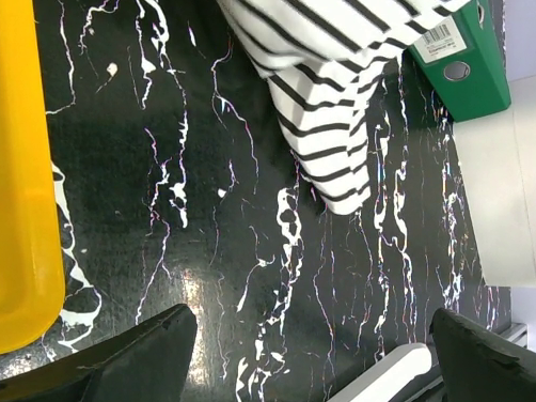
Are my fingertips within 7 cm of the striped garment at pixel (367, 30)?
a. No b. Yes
a
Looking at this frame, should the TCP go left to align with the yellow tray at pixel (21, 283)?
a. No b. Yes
b
